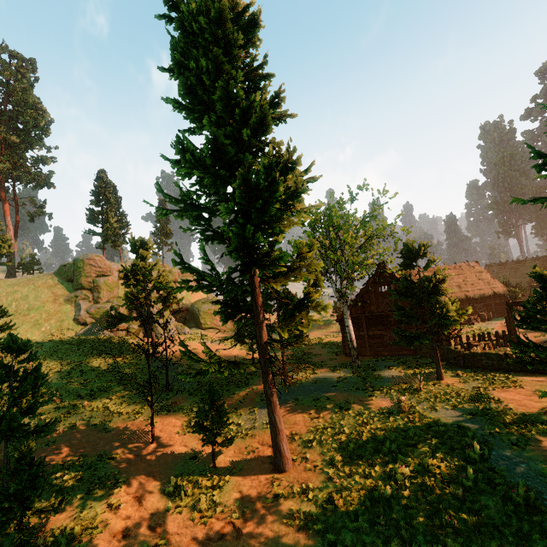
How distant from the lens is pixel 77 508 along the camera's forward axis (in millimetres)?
10508

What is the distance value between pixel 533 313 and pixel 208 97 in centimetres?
1607

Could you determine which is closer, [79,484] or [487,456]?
[487,456]

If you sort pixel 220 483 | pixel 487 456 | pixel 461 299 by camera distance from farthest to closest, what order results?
1. pixel 461 299
2. pixel 220 483
3. pixel 487 456

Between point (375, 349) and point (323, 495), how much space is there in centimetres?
1591

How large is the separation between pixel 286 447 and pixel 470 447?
712cm

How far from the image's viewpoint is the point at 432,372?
18.2m

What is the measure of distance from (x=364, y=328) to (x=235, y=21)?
2265 centimetres

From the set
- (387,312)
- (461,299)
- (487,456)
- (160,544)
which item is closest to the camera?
(160,544)

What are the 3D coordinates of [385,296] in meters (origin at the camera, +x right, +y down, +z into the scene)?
(9.92, 2.01, 24.33)

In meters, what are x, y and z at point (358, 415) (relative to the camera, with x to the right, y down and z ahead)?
(4.47, 7.49, 14.39)

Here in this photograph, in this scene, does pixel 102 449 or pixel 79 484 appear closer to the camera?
pixel 79 484

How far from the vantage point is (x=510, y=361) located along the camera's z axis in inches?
523

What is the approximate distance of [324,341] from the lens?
112 feet

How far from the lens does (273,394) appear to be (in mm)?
12062

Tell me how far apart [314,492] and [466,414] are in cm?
793

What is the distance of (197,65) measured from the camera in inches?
436

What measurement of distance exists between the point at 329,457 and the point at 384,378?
8152 millimetres

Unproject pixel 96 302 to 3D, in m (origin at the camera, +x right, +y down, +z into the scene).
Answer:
(-22.41, 3.62, 34.56)

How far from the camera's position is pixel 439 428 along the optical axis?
11.9 meters

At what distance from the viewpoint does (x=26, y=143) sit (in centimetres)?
4991

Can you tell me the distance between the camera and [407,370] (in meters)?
19.2
